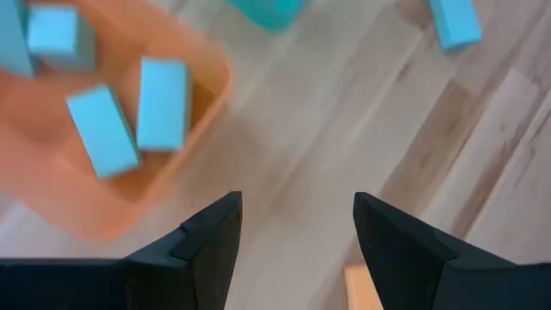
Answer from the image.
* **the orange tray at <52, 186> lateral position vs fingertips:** 17.5 centimetres left
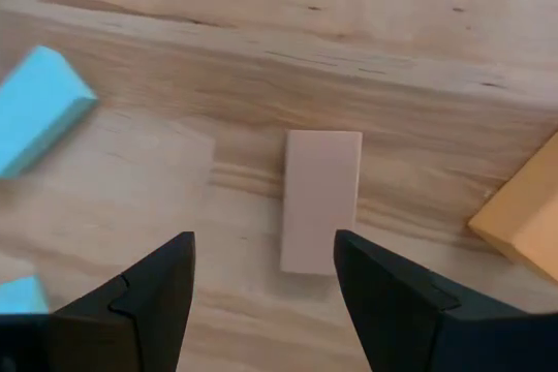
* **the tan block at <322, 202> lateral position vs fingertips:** 2.9 centimetres right
